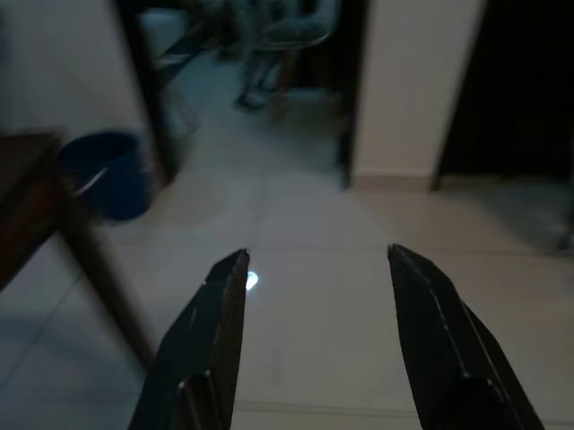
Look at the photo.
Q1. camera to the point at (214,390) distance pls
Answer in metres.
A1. 0.07 m

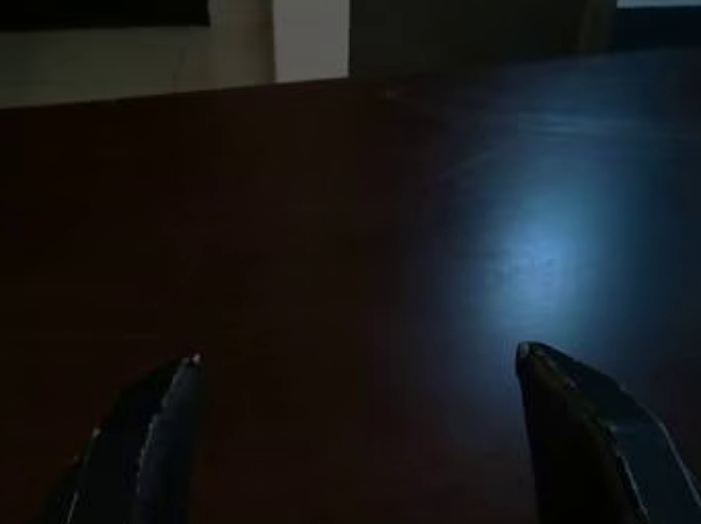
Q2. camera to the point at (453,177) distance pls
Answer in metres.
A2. 0.44 m

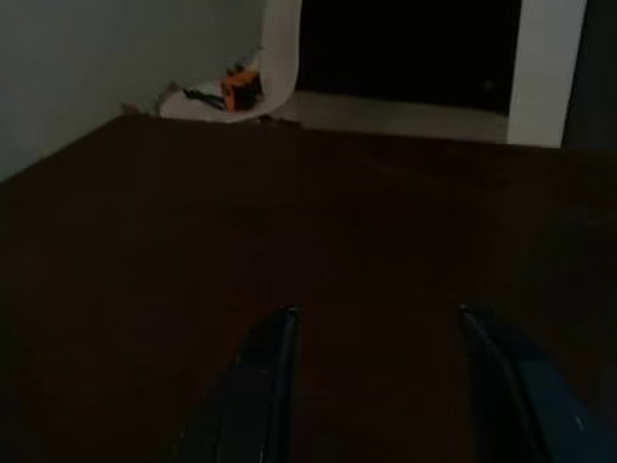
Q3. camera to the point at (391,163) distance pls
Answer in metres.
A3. 0.50 m

